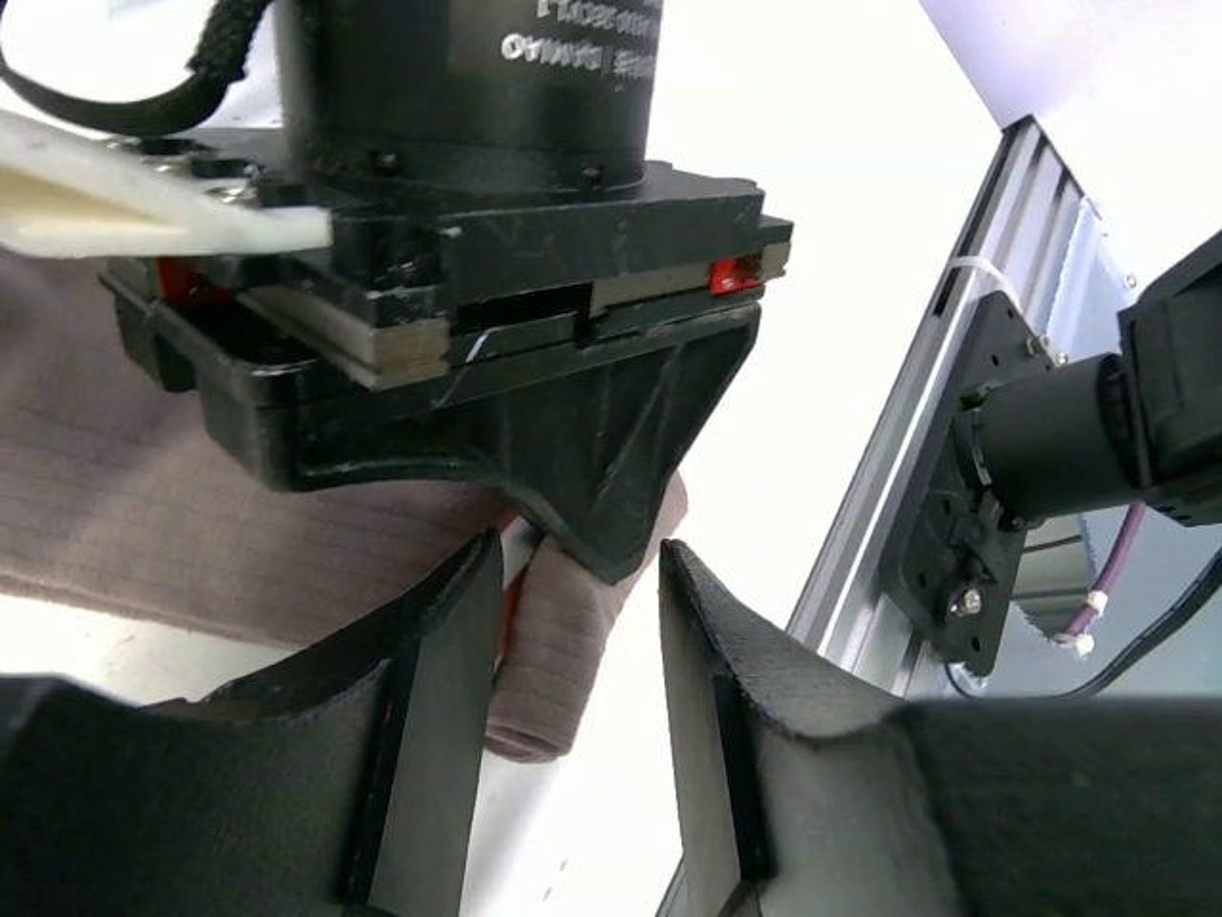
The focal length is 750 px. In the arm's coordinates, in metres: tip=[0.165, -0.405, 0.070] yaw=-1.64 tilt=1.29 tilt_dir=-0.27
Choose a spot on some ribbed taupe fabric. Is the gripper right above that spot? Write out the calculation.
Ribbed taupe fabric: pixel (128, 516)
Going straight down, the gripper lands at: (567, 555)
Error right in the picture ≈ -0.076 m
Error up in the picture ≈ 0.007 m
Picture right, in the arm's axes = (cos(yaw), sin(yaw)) = (cos(-1.64), sin(-1.64)) = (-0.069, -0.998)
Picture up, in the arm's axes = (-sin(yaw), cos(yaw)) = (0.998, -0.069)
Move = error right × picture right + error up × picture up = -0.076 × (-0.069, -0.998) + 0.007 × (0.998, -0.069) = (0.012, 0.075) m
New position = tip + move = (0.165, -0.405) + (0.012, 0.075) = (0.177, -0.330) m
Length of the move = √(0.012² + 0.075²) = 0.076 m
Lined up (within 0.02 m)? 0.076 ≥ 0.02, so no
